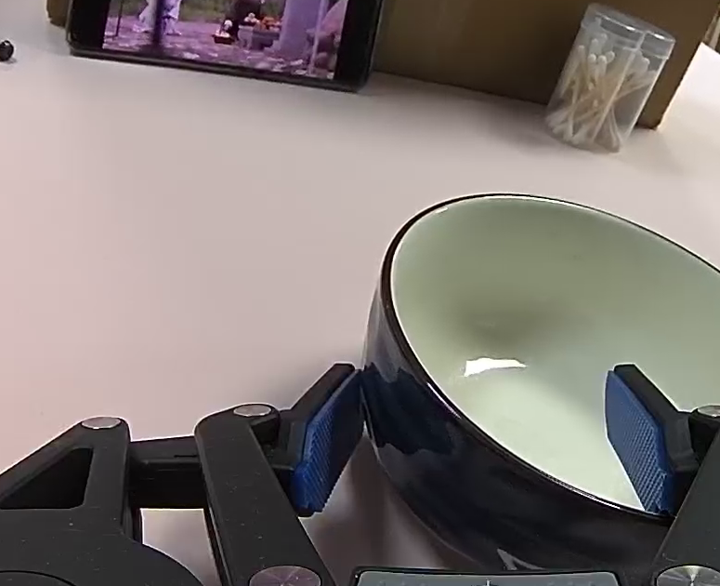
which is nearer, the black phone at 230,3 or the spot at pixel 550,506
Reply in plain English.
The nearer one is the spot at pixel 550,506.
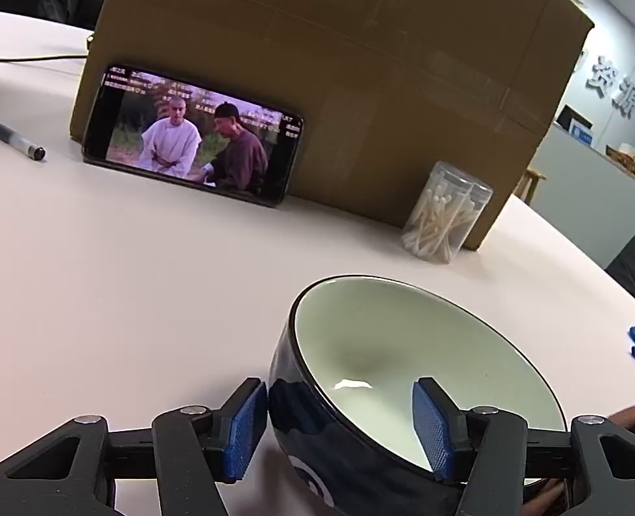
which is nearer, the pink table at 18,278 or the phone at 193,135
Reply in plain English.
The nearer one is the pink table.
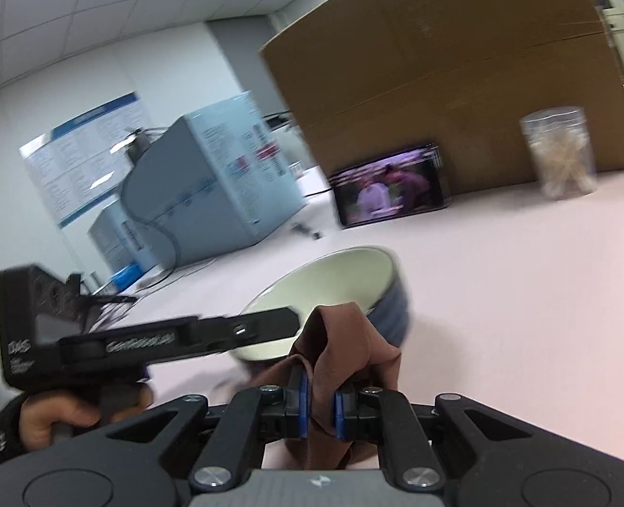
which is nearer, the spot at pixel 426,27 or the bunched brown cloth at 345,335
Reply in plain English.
The nearer one is the bunched brown cloth at 345,335.
